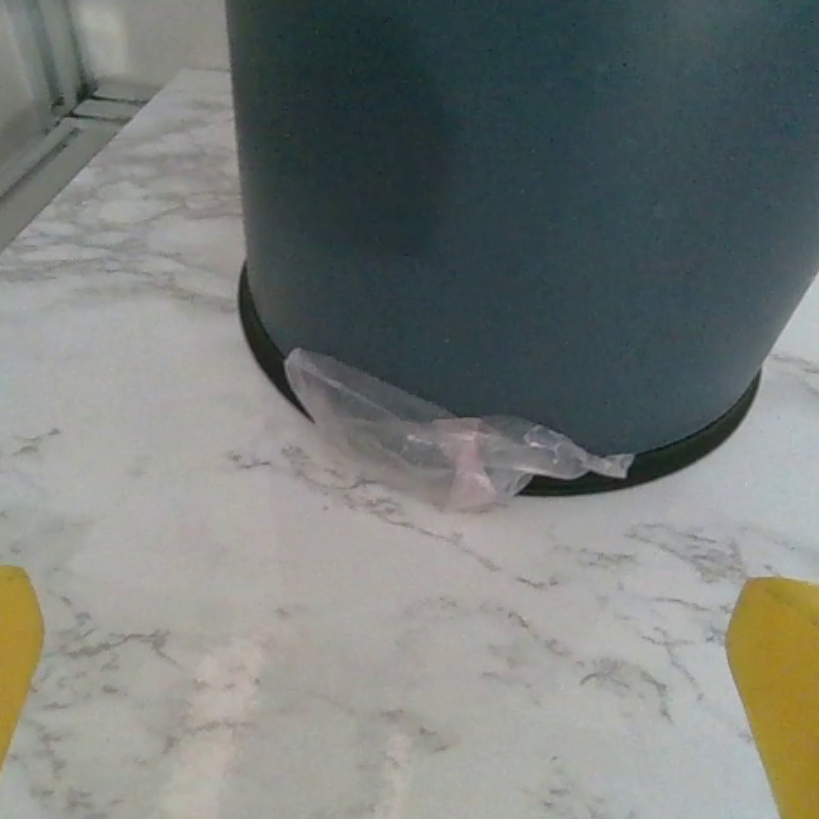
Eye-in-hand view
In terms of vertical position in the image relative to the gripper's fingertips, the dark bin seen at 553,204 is further up.
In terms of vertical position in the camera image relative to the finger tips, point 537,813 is further down.
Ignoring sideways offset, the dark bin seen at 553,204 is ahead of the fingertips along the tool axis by 3.7 inches.
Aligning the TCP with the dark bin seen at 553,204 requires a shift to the right.
